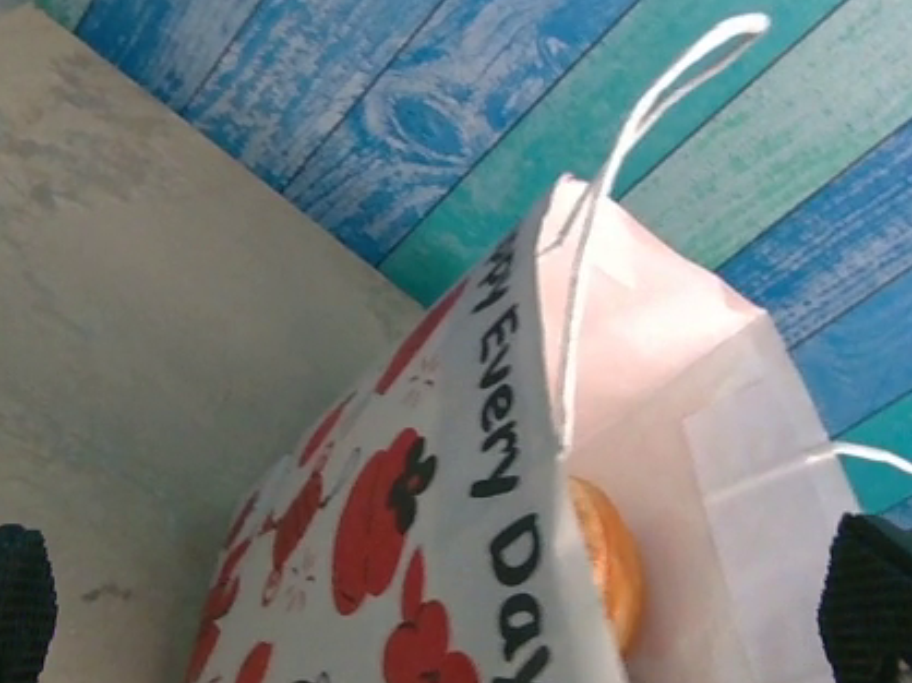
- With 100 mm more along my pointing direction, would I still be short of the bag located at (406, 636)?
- no
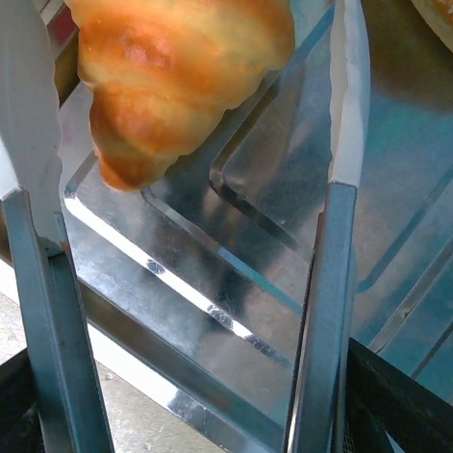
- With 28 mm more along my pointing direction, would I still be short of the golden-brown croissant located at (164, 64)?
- yes
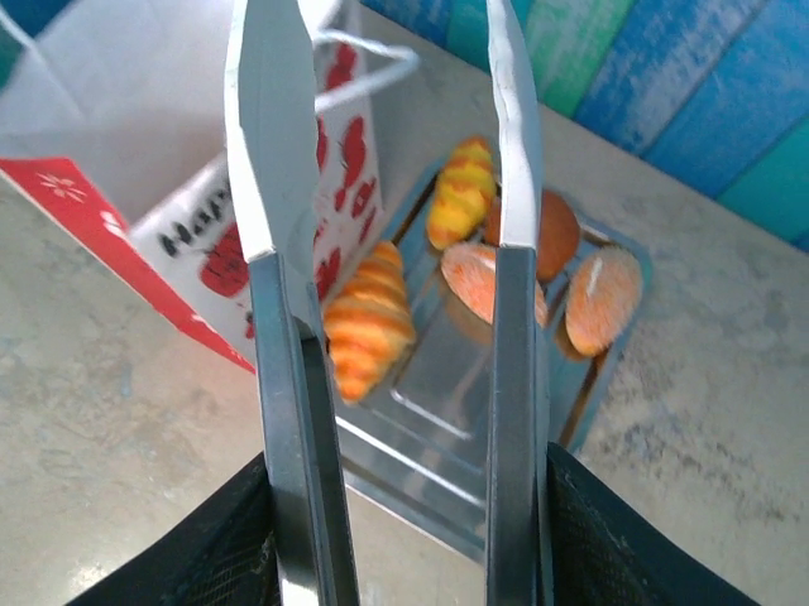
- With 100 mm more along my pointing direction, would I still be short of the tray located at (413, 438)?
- yes
